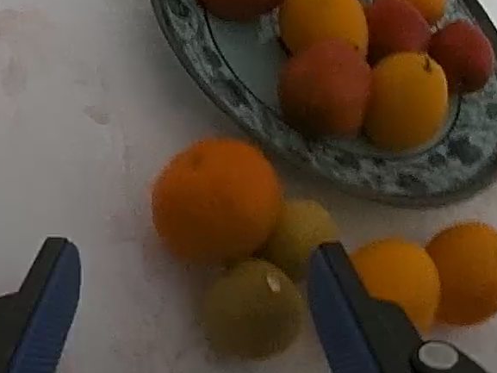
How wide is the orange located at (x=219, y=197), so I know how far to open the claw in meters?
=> About 0.03 m
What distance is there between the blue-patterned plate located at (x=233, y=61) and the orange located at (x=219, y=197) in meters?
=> About 0.07 m
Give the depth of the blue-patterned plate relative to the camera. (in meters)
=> About 0.19 m
